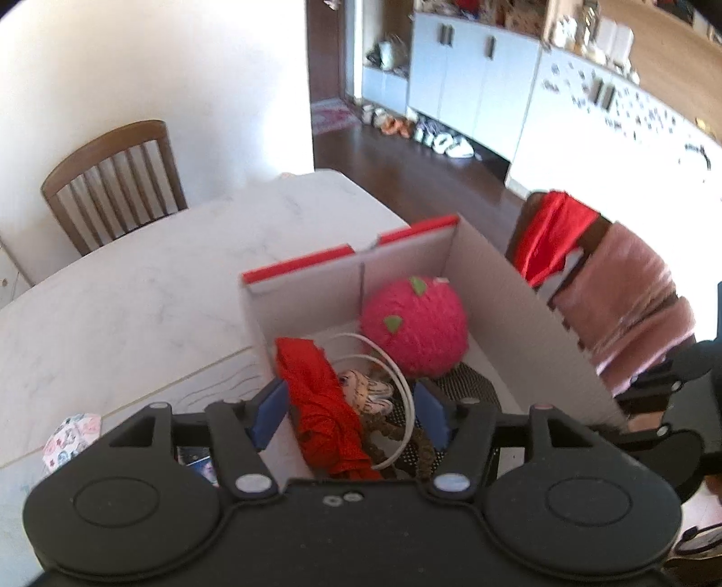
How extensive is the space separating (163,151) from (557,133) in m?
1.68

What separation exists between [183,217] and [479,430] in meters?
0.48

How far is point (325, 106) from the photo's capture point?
244.6 centimetres

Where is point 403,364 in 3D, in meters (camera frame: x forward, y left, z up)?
(0.251, -0.036, -0.046)

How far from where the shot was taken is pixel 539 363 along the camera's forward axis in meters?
0.24

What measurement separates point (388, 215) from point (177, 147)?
0.85 metres

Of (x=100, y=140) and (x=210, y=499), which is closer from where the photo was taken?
(x=210, y=499)

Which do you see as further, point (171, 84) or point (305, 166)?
point (305, 166)

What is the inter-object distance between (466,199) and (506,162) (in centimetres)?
42.0

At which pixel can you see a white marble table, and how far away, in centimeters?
(136,280), 36.0 centimeters

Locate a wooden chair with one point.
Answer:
[113, 181]

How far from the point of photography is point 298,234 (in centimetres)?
41.2

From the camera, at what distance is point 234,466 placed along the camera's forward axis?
6.3 cm

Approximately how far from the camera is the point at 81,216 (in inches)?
28.55

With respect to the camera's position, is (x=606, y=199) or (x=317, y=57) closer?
(x=606, y=199)

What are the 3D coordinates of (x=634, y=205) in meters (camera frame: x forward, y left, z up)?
(1.067, -1.265, 0.448)

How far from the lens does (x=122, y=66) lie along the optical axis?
1.882ft

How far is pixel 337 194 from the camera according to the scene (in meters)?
0.47

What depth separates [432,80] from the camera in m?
1.77

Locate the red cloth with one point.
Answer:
[325,407]
